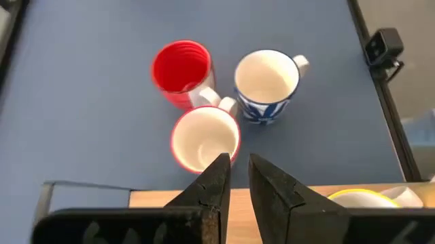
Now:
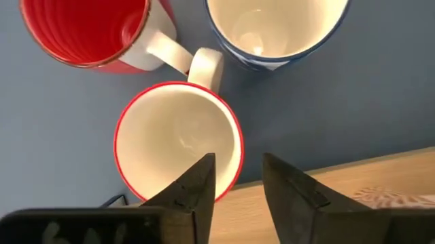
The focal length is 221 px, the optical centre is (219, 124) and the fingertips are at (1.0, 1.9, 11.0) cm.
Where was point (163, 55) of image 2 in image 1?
[208, 97]
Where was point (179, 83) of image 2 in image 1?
[213, 107]
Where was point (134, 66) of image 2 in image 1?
[189, 102]
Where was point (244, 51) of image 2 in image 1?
[248, 99]
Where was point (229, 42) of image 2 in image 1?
[242, 94]
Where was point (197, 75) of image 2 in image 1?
[222, 108]
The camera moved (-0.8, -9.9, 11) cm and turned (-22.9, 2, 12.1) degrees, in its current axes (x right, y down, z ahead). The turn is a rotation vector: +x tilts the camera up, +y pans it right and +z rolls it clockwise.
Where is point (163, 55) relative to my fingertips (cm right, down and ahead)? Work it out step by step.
Match in image 1: (208, 97)
Lens distortion: small
Corrected for the turn = (208, 97) rotated by (22.9, -2, -12.1) degrees = (182, 2)
Parallax in y = 2 - 55 = -53 px
Pixels from centre = 2 - 124 = -122 px
Depth = (focal length * move down - pixels from centre * move ahead) / parallax = (221 * (-9.9) - (-122) * 11) / (-53) = (-2187.9 - (-1342)) / (-53) = -845.9 / (-53) = 16.0 cm
Right of the camera = (x - centre x) * depth / focal length = (163 - 219) * 16.0 / 221 = -4.1 cm
Down from the camera = (y - centre y) * depth / focal length = (55 - 124) * 16.0 / 221 = -5.0 cm
From the fingertips = (right, down, depth) - fingertips = (-4.1, -5.0, 16.0) - (1.0, 1.9, 11.0) = (-5.1, -6.9, 5.0) cm
Between the fingers? no
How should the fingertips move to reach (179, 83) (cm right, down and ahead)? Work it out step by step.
Match in image 1: (213, 107)
Lens distortion: small
Corrected for the turn = (213, 107) rotated by (22.9, -2, -12.1) degrees = (190, 13)
Parallax in y = 13 - 83 = -70 px
Pixels from centre = 13 - 124 = -111 px
Depth = (focal length * move down - pixels from centre * move ahead) / parallax = (221 * (-9.9) - (-111) * 11) / (-70) = (-2187.9 - (-1221)) / (-70) = -966.9 / (-70) = 13.8 cm
Right of the camera = (x - centre x) * depth / focal length = (179 - 219) * 13.8 / 221 = -2.5 cm
Down from the camera = (y - centre y) * depth / focal length = (83 - 124) * 13.8 / 221 = -2.6 cm
From the fingertips = (right, down, depth) - fingertips = (-2.5, -2.6, 13.8) - (1.0, 1.9, 11.0) = (-3.5, -4.5, 2.8) cm
Between the fingers? no
